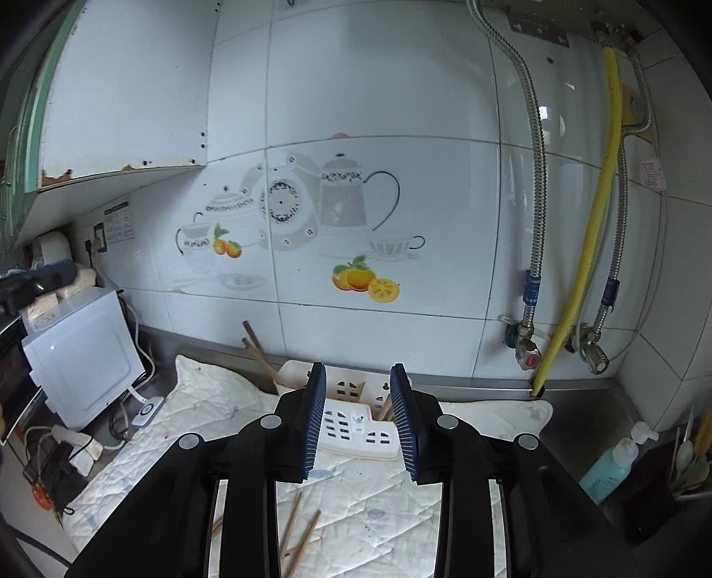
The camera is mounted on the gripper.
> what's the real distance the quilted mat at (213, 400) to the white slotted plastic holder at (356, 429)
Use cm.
The white slotted plastic holder at (356, 429) lies at a distance from the quilted mat at (213, 400) of about 33.8cm.
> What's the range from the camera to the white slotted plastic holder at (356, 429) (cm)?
The distance from the camera to the white slotted plastic holder at (356, 429) is 36.9cm.
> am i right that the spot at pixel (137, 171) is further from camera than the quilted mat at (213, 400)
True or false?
False.
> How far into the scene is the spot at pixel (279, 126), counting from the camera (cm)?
The spot at pixel (279, 126) is at a depth of 33.0cm.
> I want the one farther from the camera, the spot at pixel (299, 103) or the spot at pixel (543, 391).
Comparing the spot at pixel (299, 103) with the spot at pixel (543, 391), the object at greater depth is the spot at pixel (543, 391).
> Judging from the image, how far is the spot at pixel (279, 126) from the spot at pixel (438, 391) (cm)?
The spot at pixel (279, 126) and the spot at pixel (438, 391) are 47.5cm apart.
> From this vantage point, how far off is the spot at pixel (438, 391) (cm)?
The camera sees the spot at pixel (438, 391) at a depth of 41.1cm.
